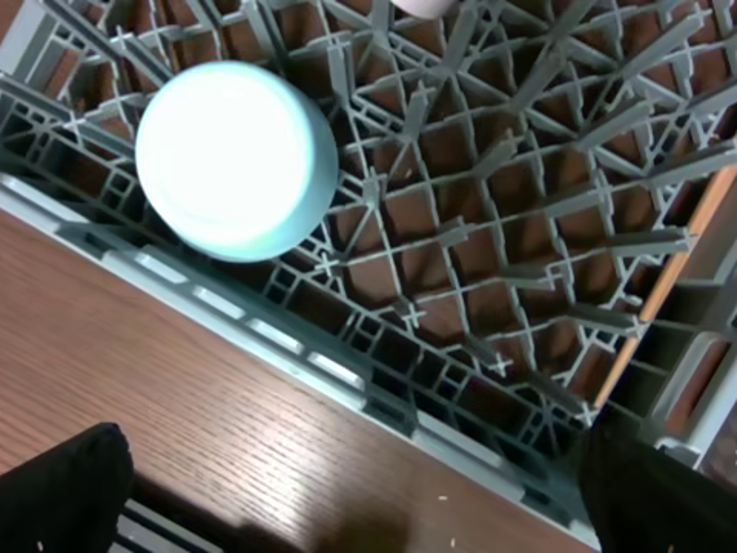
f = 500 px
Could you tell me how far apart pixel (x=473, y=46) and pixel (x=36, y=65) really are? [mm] 305 millimeters
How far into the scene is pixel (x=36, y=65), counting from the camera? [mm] 337 millimeters
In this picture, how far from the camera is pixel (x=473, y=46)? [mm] 346 millimeters
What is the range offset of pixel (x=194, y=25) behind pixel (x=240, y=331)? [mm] 82 millimeters
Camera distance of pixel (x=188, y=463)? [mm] 359 millimeters
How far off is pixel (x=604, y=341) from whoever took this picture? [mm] 352 millimeters
